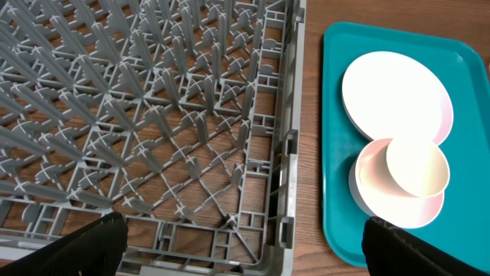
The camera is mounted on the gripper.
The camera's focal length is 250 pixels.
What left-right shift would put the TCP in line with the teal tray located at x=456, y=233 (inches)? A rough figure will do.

12 in right

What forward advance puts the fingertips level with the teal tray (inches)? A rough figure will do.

roughly 7 in

